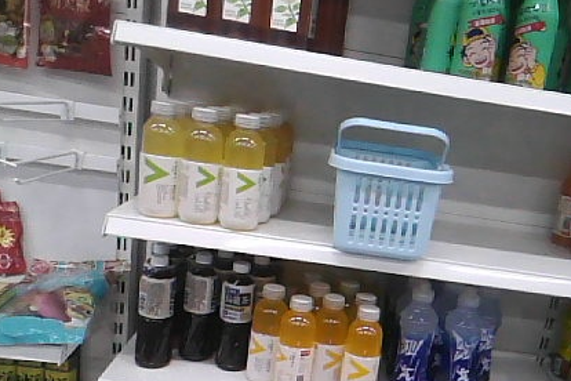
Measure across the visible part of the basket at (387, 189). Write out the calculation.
True span ≈ 16.5 cm
Endpoints: (336, 182), (440, 197)
Apparent span = √((440 - 336)² + (197 - 182)²) = 105 px
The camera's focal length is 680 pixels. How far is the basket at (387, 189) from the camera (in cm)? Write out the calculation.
Depth = focal length · true span / apparent span = 680 · 16.5 / 105 = 106.9 cm
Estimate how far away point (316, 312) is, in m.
1.245
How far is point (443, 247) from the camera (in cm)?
122.5
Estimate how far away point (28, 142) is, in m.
1.372
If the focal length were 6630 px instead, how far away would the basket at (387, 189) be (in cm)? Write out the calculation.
Depth = focal length · true span / apparent span = 6630 · 16.5 / 105 = 1041.9 cm
